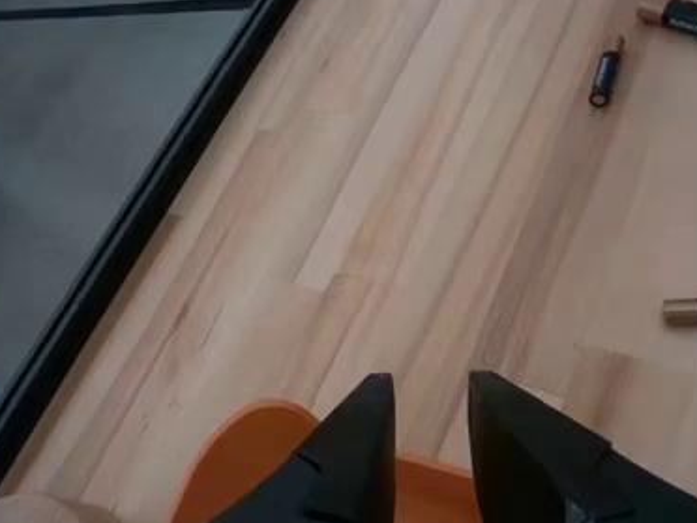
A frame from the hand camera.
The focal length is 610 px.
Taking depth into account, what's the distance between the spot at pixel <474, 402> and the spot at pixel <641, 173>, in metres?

Somewhere around 0.236 metres.

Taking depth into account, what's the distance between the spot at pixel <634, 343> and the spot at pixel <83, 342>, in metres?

Somewhere around 0.326 metres.

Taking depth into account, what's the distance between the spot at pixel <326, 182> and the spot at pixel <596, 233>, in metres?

Somewhere around 0.164 metres.

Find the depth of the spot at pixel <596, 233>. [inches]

11.1 inches or so.

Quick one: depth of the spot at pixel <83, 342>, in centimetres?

I'd estimate 39.5 centimetres.

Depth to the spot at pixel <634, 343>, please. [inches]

The camera is 9.8 inches from the spot at pixel <634, 343>.

